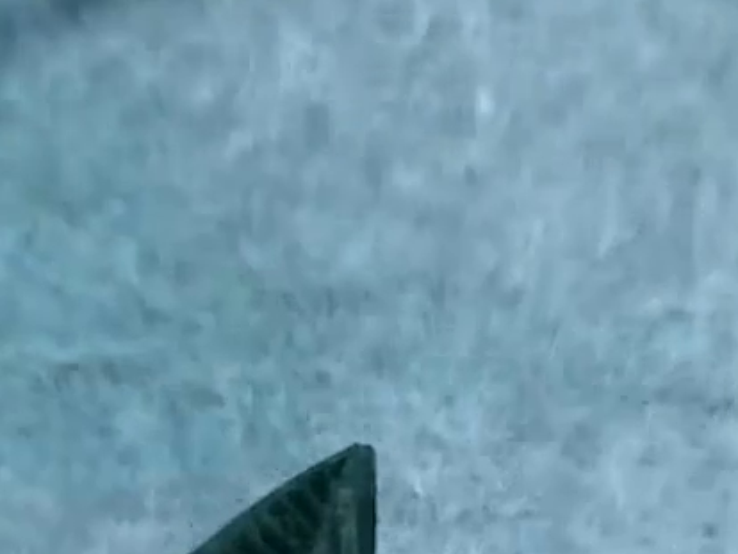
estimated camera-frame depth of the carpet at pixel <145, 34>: 0.131 metres
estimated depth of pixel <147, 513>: 0.133 metres
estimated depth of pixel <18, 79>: 0.132 metres
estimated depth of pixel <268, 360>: 0.133 metres
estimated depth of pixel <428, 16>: 0.130 metres
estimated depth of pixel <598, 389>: 0.132 metres
